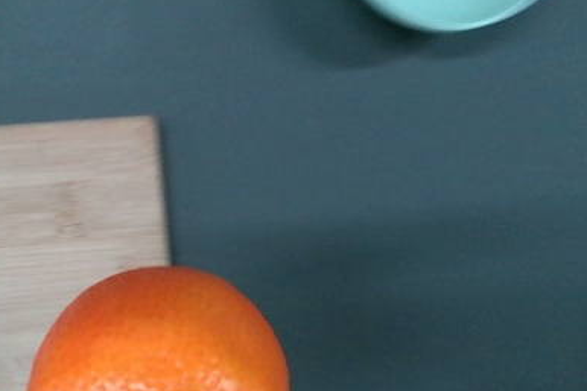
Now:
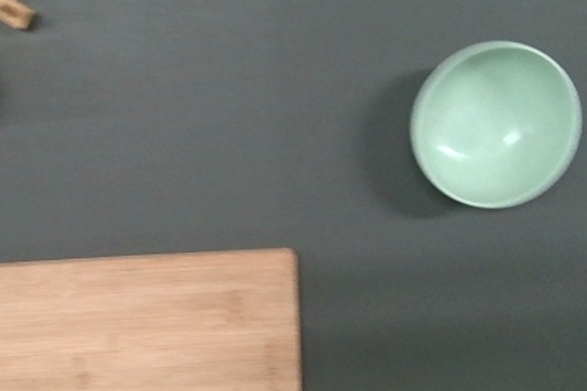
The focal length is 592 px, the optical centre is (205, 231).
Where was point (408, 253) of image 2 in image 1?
[330, 119]
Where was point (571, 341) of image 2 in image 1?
[557, 247]
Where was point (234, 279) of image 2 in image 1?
[63, 162]
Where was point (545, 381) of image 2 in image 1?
[521, 304]
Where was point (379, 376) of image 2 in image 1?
[291, 307]
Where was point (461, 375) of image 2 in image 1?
[407, 300]
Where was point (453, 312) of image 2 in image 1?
[397, 209]
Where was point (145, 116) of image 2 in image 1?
out of view
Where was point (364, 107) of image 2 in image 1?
out of view
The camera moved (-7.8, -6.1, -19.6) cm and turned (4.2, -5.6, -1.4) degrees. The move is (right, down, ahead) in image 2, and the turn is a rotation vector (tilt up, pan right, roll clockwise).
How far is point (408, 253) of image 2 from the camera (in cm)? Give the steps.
Match in image 1: (330, 119)
Lens distortion: small
With the camera's turn undone = (330, 119) rotated by (-4.2, 5.6, 1.4) degrees = (392, 165)
Disparity in y = 165 - 253 = -88 px
Pixels from centre = 165 - 231 = -66 px
Depth = (focal length * move down - pixels from centre * move ahead) / disparity = (592 * (-6.1) - (-66) * (-19.6)) / (-88) = (-3611.2 - 1293.6) / (-88) = -4904.8 / (-88) = 55.7 cm
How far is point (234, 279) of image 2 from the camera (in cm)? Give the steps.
Match in image 1: (63, 162)
Lens distortion: small
With the camera's turn undone = (63, 162) rotated by (-4.2, 5.6, 1.4) degrees = (125, 204)
Disparity in x = 125 - 234 = -109 px
Pixels from centre = 125 - 205 = -80 px
Depth = (focal length * move right - pixels from centre * move ahead) / disparity = (592 * (-7.8) - (-80) * (-19.6)) / (-109) = (-4617.6 - 1568) / (-109) = -6185.6 / (-109) = 56.7 cm
